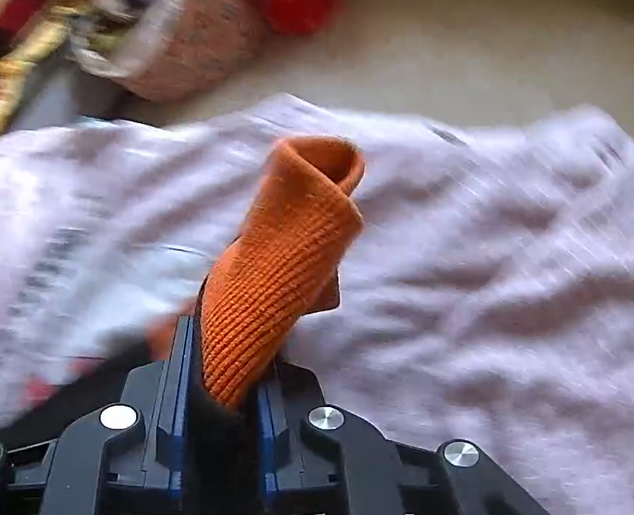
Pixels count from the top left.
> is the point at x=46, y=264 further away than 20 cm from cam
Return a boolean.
True
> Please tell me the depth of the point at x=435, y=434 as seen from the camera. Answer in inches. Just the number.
4.8
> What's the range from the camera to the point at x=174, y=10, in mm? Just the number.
1005
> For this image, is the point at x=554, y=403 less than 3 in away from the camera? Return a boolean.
False
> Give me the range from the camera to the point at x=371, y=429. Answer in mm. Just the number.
79
